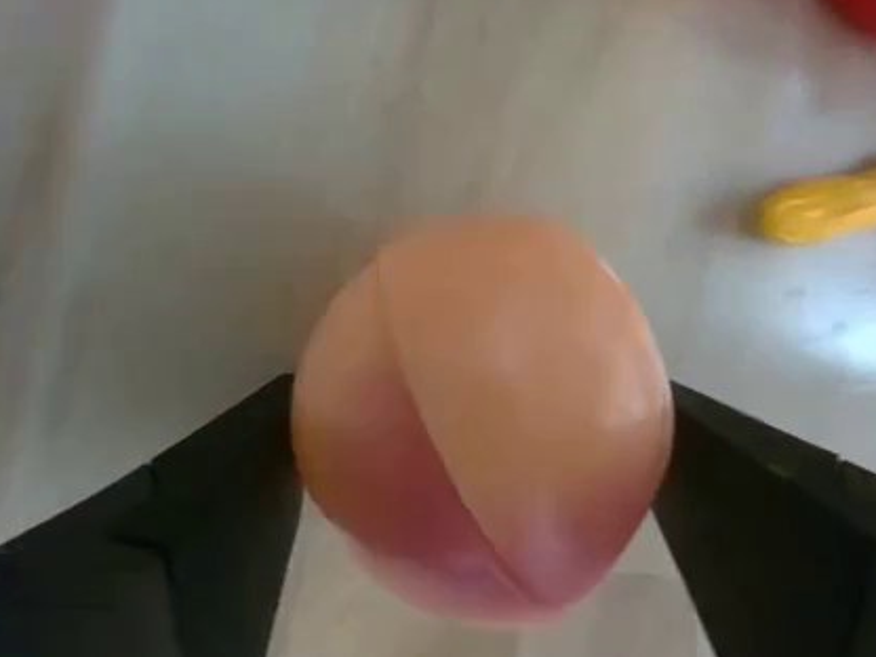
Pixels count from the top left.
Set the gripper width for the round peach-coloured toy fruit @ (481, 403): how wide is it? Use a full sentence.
The width of the round peach-coloured toy fruit @ (481, 403) is 4.6 centimetres.
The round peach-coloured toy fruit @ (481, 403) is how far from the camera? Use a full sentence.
By my estimate, the round peach-coloured toy fruit @ (481, 403) is 7.7 centimetres from the camera.
